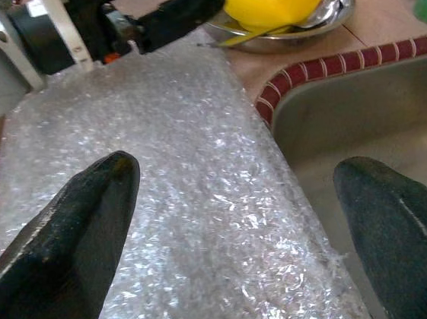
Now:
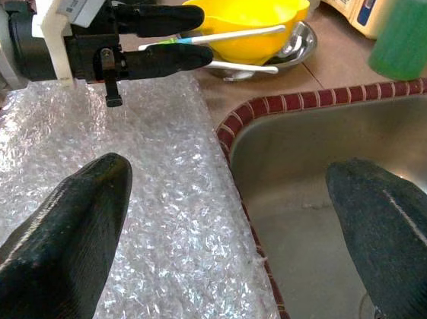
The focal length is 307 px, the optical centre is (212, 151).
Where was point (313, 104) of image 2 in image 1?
[356, 66]
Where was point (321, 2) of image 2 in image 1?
out of view
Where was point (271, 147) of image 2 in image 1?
[309, 119]
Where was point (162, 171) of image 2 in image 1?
[201, 157]
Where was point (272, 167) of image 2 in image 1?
[309, 141]
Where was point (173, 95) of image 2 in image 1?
[200, 68]
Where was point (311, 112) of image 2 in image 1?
[355, 74]
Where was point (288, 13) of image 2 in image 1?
out of view
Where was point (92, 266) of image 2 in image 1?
on the gripper
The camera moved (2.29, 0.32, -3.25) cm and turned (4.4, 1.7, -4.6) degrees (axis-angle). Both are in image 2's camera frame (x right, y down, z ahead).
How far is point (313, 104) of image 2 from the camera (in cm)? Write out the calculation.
Same point in image 1: (356, 66)
Lens distortion: small
With the camera's turn undone = (356, 66) rotated by (-4.4, -1.7, 4.6) degrees = (348, 103)
Parallax in x = 348 - 313 = 35 px
Pixels from centre = 348 - 212 = 136 px
Depth = (focal length * move right - pixels from centre * move ahead) / parallax = (307 * 2.29 - 136 * (-3.25)) / 35 = (703.03 - (-442)) / 35 = 1145.03 / 35 = 32.7 cm
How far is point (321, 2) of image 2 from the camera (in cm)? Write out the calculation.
Same point in image 1: out of view, so can't triangulate
Estimated depth ~ 47.8 cm
